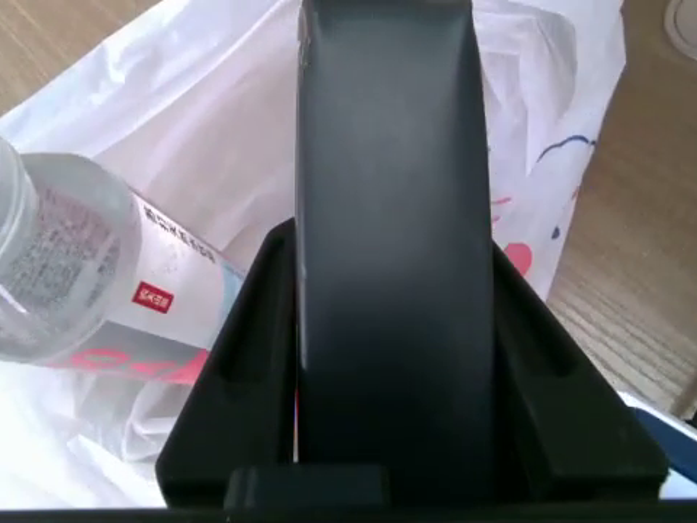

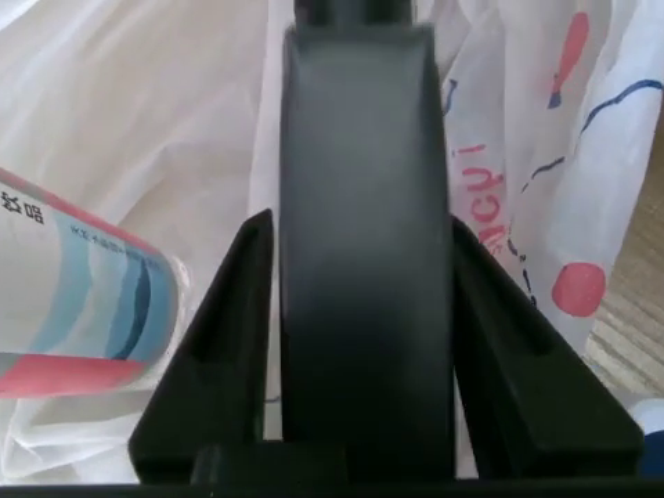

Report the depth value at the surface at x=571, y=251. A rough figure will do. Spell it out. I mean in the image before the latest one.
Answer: twenty-three centimetres
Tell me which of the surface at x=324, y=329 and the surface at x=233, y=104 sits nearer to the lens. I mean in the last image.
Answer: the surface at x=324, y=329
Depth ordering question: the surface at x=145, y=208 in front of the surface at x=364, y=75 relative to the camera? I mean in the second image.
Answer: nope
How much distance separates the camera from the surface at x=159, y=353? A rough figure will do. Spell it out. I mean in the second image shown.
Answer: fifteen centimetres
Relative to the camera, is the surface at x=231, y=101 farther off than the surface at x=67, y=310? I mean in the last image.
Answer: yep
